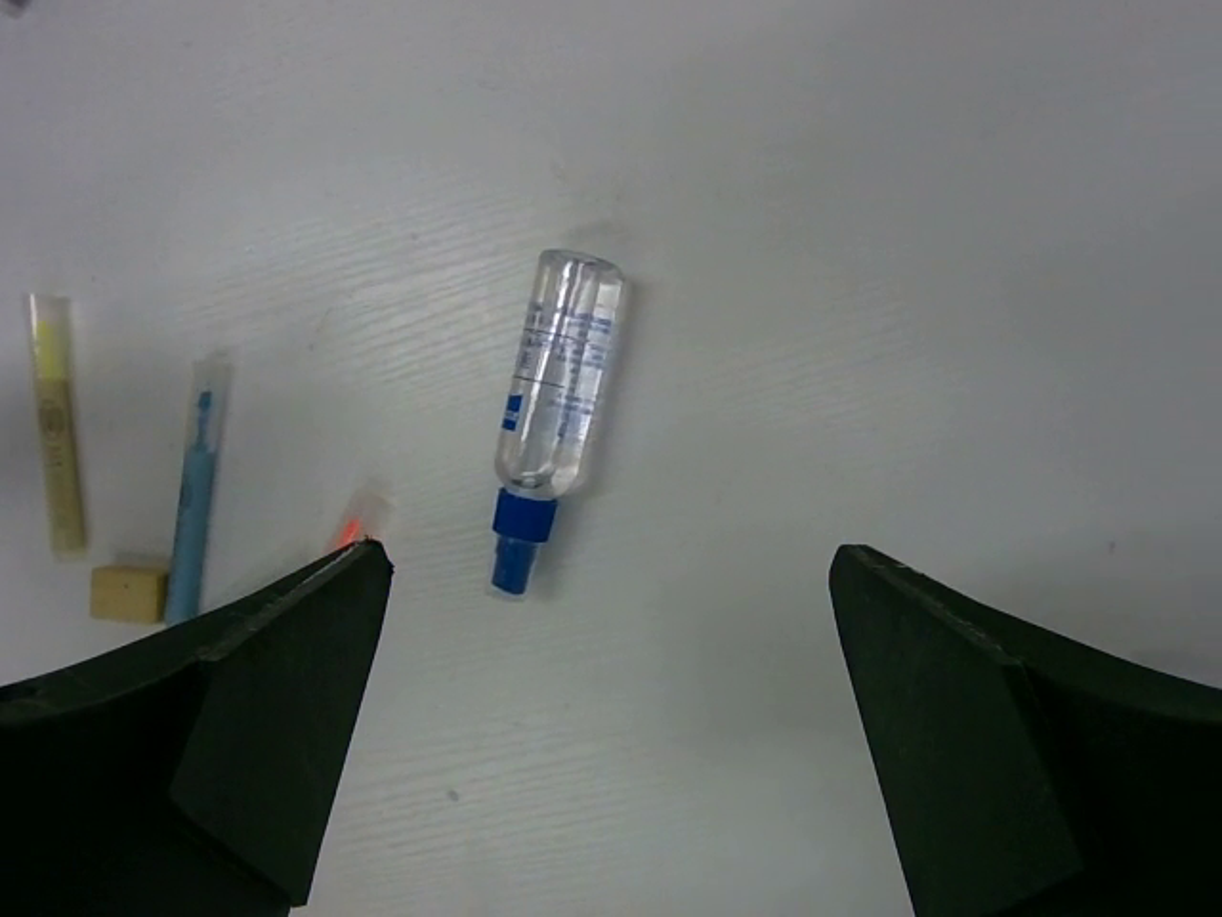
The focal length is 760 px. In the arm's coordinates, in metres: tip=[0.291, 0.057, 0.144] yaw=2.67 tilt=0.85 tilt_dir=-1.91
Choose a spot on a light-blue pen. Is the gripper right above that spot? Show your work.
Light-blue pen: pixel (210, 392)
Going straight down, the gripper lands at: (667, 501)
Error right in the picture ≈ -0.195 m
Error up in the picture ≈ 0.045 m
Picture right, in the arm's axes = (cos(yaw), sin(yaw)) = (cos(2.67), sin(2.67)) = (-0.891, 0.454)
Picture up, in the arm's axes = (-sin(yaw), cos(yaw)) = (-0.454, -0.891)
Move = error right · picture right + error up · picture up = -0.195 · (-0.891, 0.454) + 0.045 · (-0.454, -0.891) = (0.153, -0.129) m
Goal = tip + move = (0.291, 0.057) + (0.153, -0.129) = (0.444, -0.072) m
Distance to move = √(0.153² + (-0.129)²) = 0.200 m
Lined up (within 0.02 m)? 0.200 ≥ 0.02, so no
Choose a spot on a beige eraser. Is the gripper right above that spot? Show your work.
Beige eraser: pixel (125, 593)
Going straight down, the gripper lands at: (667, 501)
Error right in the picture ≈ -0.232 m
Error up in the picture ≈ -0.040 m
Picture right, in the arm's axes = (cos(yaw), sin(yaw)) = (cos(2.67), sin(2.67)) = (-0.891, 0.454)
Picture up, in the arm's axes = (-sin(yaw), cos(yaw)) = (-0.454, -0.891)
Move = error right · picture right + error up · picture up = -0.232 · (-0.891, 0.454) + (-0.040) · (-0.454, -0.891) = (0.225, -0.070) m
Goal = tip + move = (0.291, 0.057) + (0.225, -0.070) = (0.516, -0.013) m
Distance to move = √(0.225² + (-0.070)²) = 0.236 m
Lined up (within 0.02 m)? 0.236 ≥ 0.02, so no
